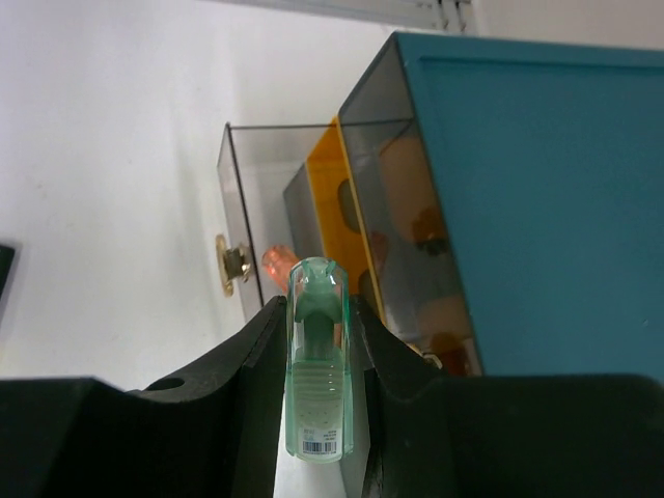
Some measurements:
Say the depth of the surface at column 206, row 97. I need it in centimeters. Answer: I'd say 39.8 cm.
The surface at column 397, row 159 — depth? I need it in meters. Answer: The depth is 0.207 m.
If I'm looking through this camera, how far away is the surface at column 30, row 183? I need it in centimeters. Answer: 32.9 cm or so.
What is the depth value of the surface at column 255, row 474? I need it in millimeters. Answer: About 83 mm.
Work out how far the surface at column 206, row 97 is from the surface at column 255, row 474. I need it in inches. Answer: I'd say 15.2 in.
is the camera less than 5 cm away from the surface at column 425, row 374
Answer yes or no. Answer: No
